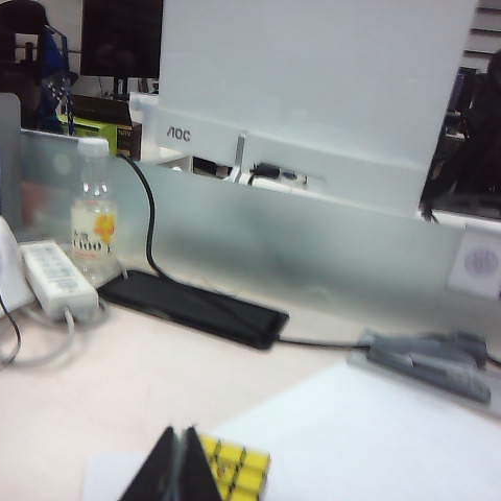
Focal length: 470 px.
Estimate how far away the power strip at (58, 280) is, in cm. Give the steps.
Actual size ~ 6.0 cm
Endpoints: (34, 293), (77, 270)
Size in pixels = sqrt((77 - 34)**2 + (293 - 270)**2) = 49 px
Distance from the camera = focal length * actual size / size in pixels = 470 * 6.0 / 49 = 57.6 cm
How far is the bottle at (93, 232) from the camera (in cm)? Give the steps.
Actual size ~ 20.5 cm
Endpoints: (90, 137), (96, 284)
Size in pixels = sqrt((96 - 90)**2 + (284 - 137)**2) = 147 px
Distance from the camera = focal length * actual size / size in pixels = 470 * 20.5 / 147 = 65.5 cm
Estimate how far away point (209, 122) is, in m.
0.874
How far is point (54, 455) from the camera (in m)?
0.392
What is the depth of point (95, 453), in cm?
39.8
